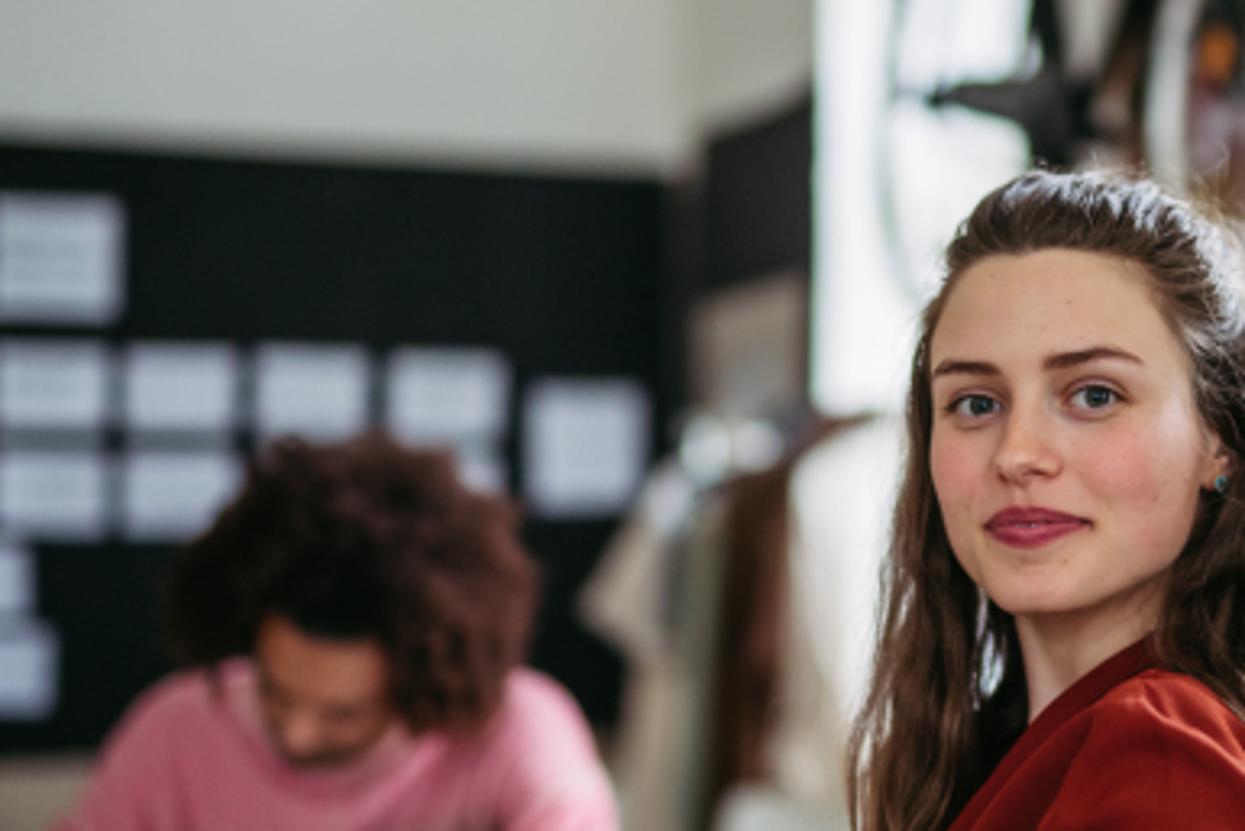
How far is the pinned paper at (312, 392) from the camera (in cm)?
491.4
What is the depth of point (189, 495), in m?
4.805
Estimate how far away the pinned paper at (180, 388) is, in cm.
480.9
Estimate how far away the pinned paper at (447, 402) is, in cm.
503.5
